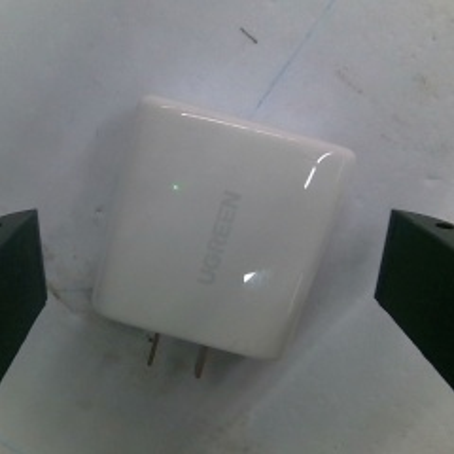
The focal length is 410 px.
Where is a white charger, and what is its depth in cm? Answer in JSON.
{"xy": [231, 186], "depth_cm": 8.3}
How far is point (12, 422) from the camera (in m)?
0.129
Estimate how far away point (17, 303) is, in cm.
8.5
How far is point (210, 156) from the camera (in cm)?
8.2
